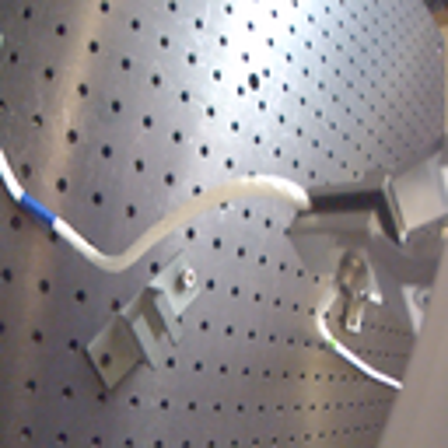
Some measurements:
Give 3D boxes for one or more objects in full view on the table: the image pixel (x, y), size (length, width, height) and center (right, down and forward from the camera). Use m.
1. metal bracket: [134, 334], [0.088, 0.032, 0.029], [-0.048, 0.050, 0.241] m

